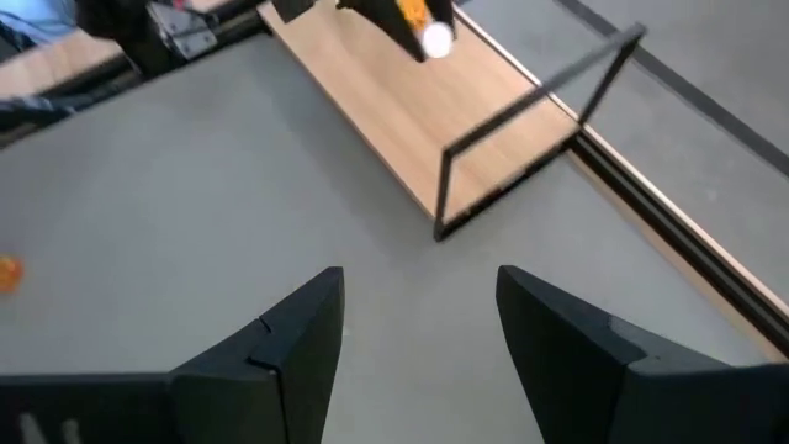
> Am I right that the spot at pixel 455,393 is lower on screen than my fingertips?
Yes.
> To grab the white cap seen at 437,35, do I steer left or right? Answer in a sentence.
Relative to the end effector, the white cap seen at 437,35 falls on the right.
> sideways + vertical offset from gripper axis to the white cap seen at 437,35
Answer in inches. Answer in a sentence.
In the gripper's frame, pointing the fingers straight at the white cap seen at 437,35 calls for a shift of 0.9 inches to the right and 3.2 inches up.
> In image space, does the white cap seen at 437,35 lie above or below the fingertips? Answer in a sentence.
The white cap seen at 437,35 appears above the fingertips in the picture.
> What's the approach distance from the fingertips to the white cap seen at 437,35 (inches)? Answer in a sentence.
The remaining forward travel before the fingers are even with the white cap seen at 437,35 is 9.6 inches.
